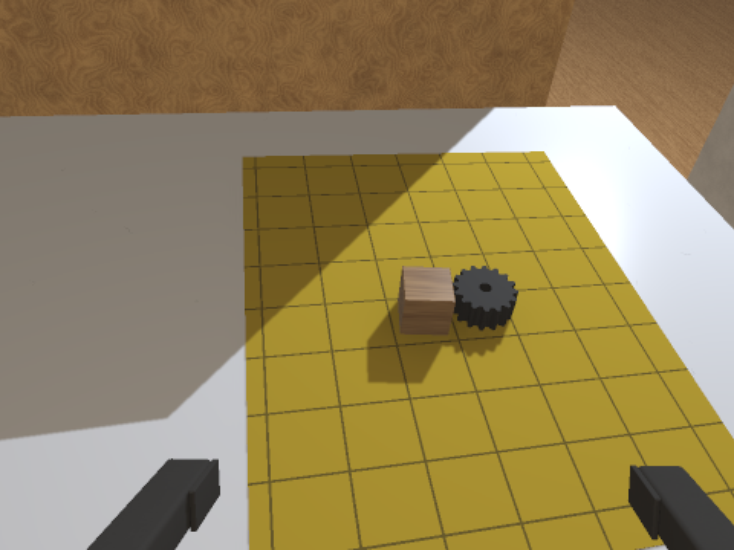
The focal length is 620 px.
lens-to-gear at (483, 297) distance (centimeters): 46
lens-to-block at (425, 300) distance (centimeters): 43
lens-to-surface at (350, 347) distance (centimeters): 44
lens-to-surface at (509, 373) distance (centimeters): 44
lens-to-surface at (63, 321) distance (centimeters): 43
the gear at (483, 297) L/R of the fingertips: right
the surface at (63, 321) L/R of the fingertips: left
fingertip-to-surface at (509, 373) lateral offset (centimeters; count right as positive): 6
